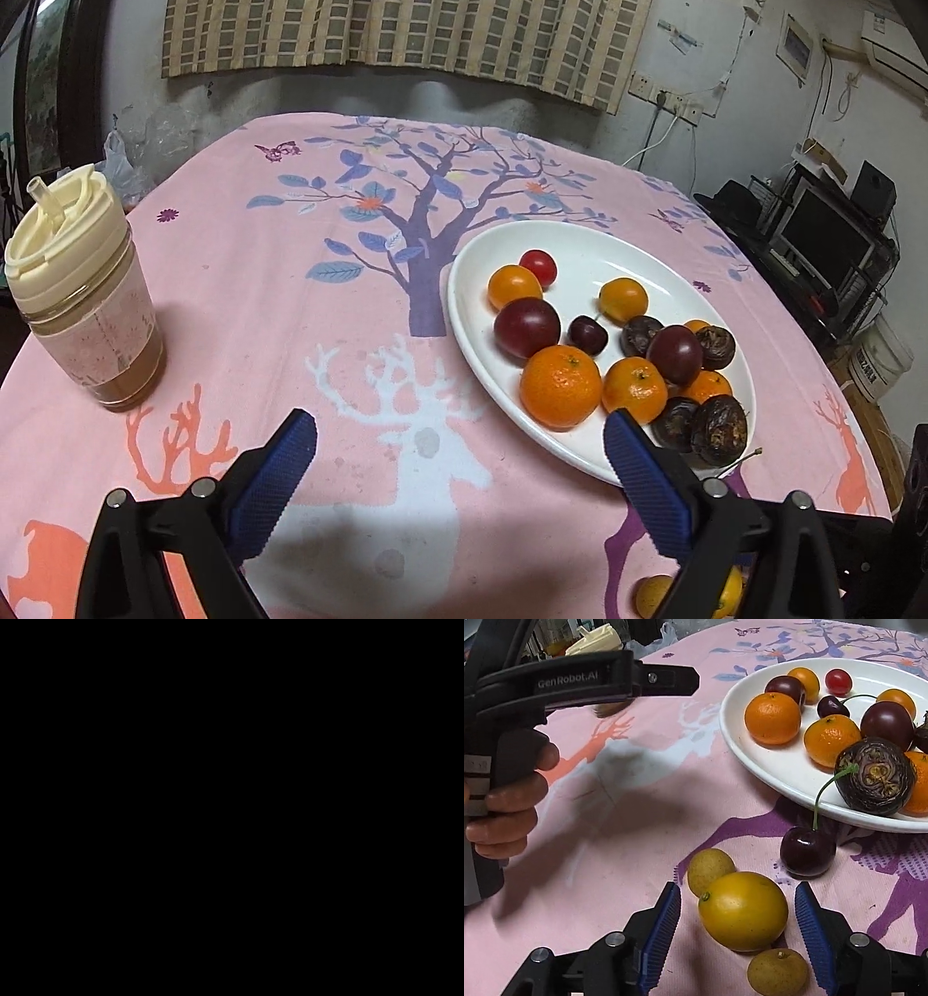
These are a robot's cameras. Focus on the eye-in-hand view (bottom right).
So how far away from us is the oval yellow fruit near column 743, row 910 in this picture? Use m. 0.101
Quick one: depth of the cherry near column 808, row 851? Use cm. 12.5
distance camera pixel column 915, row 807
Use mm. 122
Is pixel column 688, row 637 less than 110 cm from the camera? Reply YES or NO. YES
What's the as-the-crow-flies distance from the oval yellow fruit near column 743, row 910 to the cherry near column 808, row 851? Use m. 0.049
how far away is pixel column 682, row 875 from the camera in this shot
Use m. 0.158
